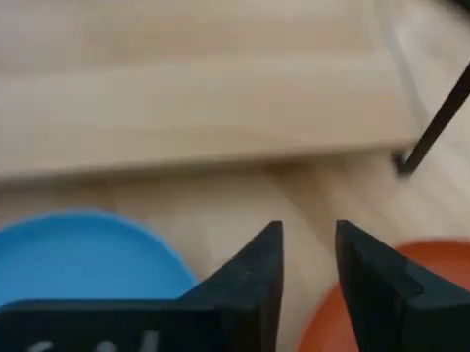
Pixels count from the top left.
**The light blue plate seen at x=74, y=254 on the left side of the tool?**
yes

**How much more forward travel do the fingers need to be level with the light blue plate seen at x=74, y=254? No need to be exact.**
7 centimeters along the approach axis.

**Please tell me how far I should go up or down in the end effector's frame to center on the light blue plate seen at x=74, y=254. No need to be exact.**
The gripper should go 6 centimeters down.

